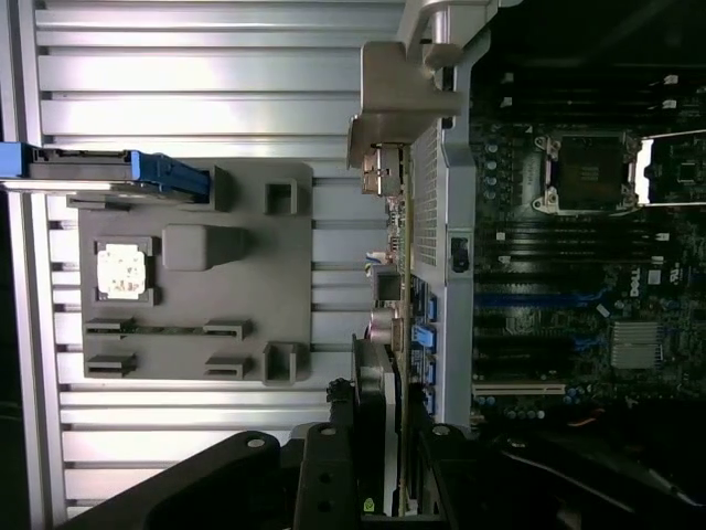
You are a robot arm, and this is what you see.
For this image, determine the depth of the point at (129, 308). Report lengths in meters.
0.408 meters
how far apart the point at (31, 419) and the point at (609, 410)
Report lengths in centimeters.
55.0 centimeters
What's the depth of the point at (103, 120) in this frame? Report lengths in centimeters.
40.0 centimeters
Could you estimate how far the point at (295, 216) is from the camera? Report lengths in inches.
15.9 inches
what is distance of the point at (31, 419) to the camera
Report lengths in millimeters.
423 millimeters
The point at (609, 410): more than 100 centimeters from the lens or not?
No
